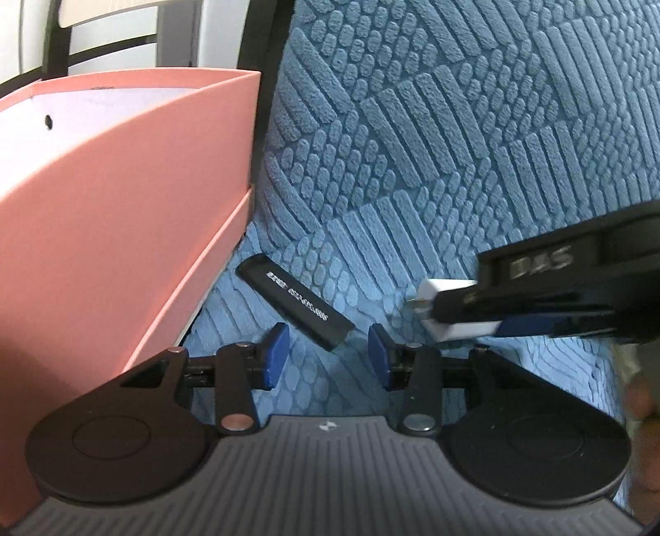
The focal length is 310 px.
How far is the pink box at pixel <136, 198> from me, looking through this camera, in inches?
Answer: 3.8 inches
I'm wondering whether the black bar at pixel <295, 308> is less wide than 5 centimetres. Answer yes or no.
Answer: Yes
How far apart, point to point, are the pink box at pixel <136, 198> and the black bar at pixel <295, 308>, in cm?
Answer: 11.2 centimetres
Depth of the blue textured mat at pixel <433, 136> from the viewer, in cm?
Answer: 17.0 centimetres
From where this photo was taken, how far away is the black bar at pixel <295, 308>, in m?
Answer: 0.182 metres
